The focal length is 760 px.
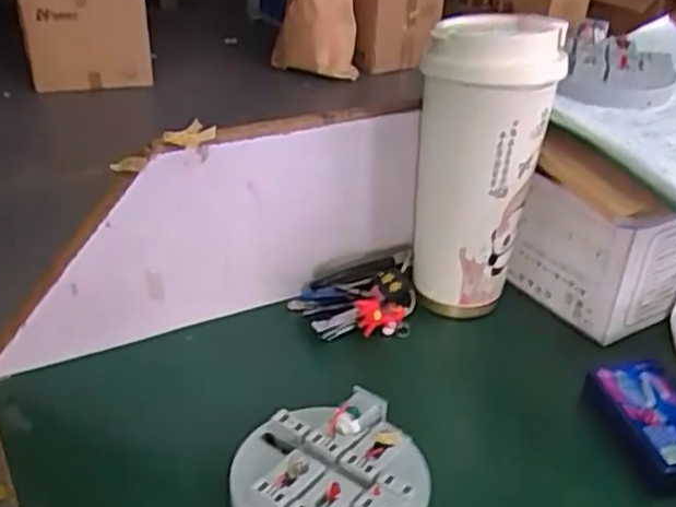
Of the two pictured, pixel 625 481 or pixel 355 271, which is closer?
pixel 625 481

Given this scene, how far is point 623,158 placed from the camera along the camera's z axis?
0.500 meters

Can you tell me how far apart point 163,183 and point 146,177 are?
0.034 feet

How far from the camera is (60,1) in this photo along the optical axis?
2.627 metres

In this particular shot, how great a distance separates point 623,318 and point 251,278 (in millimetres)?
259

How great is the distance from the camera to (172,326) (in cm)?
52.2

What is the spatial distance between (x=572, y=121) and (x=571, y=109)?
2.0 centimetres

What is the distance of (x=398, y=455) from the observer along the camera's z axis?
0.407 m

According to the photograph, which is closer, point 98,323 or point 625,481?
point 625,481

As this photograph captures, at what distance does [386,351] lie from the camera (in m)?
0.539

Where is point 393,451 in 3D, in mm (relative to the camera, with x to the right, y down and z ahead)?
(30, 107, 408)

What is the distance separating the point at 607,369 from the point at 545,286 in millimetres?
102

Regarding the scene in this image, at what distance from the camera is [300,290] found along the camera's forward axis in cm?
54.9

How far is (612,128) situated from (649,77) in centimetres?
7.1

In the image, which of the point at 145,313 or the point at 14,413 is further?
the point at 145,313

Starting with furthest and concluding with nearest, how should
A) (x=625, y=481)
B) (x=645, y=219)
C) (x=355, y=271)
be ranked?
(x=355, y=271), (x=645, y=219), (x=625, y=481)

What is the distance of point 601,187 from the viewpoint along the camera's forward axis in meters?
0.518

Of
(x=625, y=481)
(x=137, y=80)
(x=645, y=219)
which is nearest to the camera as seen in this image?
(x=625, y=481)

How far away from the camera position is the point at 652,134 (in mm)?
518

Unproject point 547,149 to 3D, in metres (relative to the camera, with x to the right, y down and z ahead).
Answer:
(0.140, -0.069, 0.516)

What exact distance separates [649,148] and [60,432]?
414 mm

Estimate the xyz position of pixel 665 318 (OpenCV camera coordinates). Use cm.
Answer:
(24.1, 4.8, 56.2)

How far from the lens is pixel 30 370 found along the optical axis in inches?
18.89
